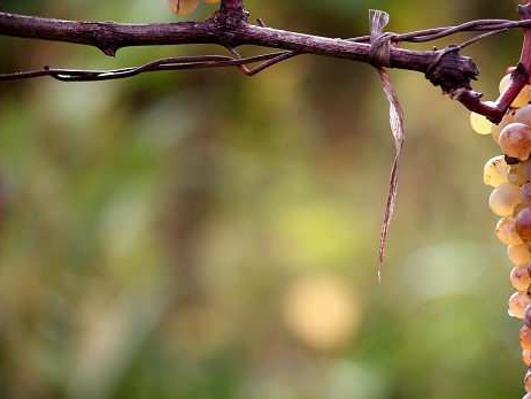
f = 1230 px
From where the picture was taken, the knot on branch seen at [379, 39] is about 0.581 m away.
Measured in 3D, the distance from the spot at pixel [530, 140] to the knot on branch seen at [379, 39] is 0.086 m.
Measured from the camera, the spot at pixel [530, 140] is 0.581 m away.
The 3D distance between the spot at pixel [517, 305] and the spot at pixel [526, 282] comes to 0.014 m.
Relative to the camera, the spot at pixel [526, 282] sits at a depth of 0.612 m.
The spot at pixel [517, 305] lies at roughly 0.620 m from the camera.
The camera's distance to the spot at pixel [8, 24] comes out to 0.591 m.
